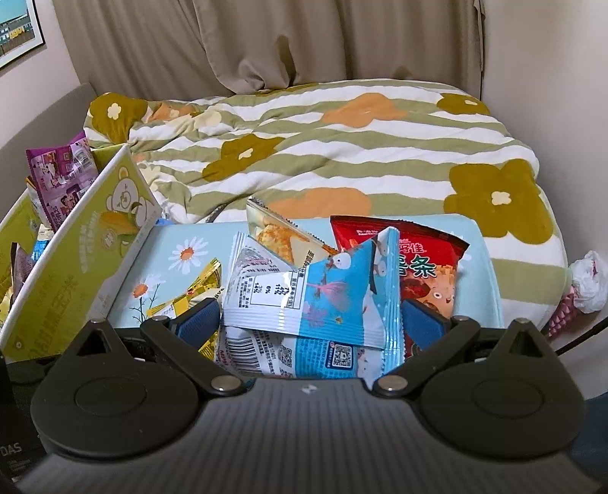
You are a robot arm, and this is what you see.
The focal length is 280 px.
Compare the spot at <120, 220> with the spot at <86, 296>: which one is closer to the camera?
spot at <86, 296>

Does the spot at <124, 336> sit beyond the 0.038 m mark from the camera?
Yes.

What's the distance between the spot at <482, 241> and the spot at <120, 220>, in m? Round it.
0.39

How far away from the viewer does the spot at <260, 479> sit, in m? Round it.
0.03

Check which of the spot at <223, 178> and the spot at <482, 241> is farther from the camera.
spot at <223, 178>

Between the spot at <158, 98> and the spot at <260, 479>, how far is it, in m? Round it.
1.48

